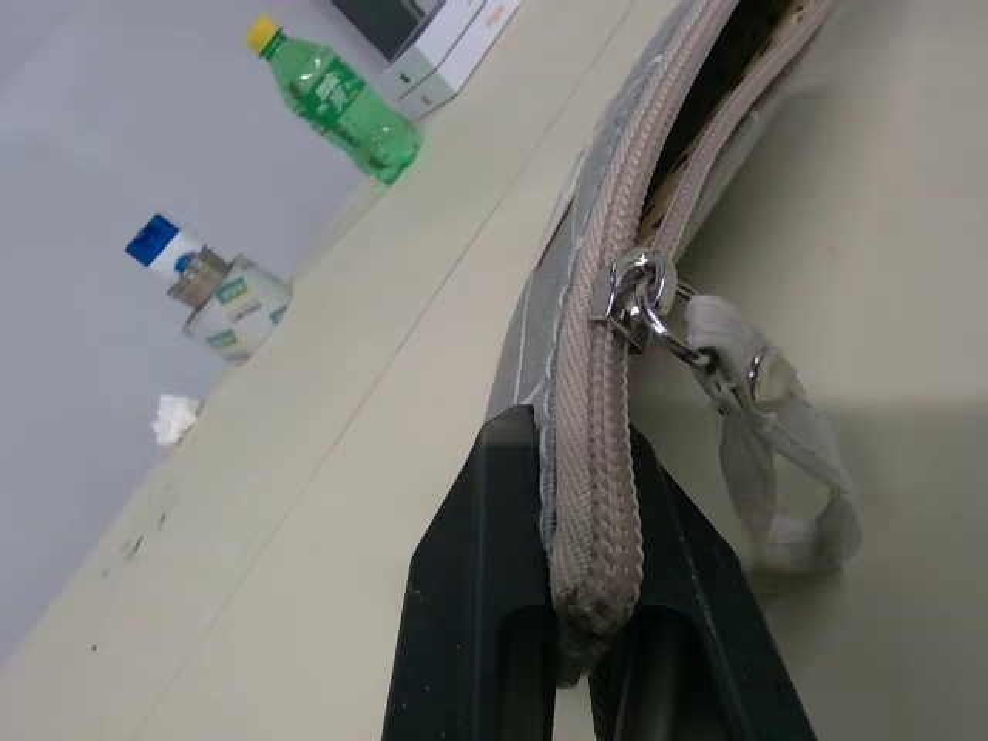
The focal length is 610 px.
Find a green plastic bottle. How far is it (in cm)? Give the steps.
Location: (324, 91)
Edges: (307, 121), (352, 70)
Apparent size = sqrt((352 - 307)^2 + (121 - 70)^2) = 68 px
True size: about 5.5 cm
Depth = focal length * true size / apparent size = 610 * 5.5 / 68 = 49.3 cm
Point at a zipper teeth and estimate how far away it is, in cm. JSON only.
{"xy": [743, 99], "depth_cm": 10.5}
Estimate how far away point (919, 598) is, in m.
0.090
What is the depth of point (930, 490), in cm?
9.8
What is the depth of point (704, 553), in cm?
6.2
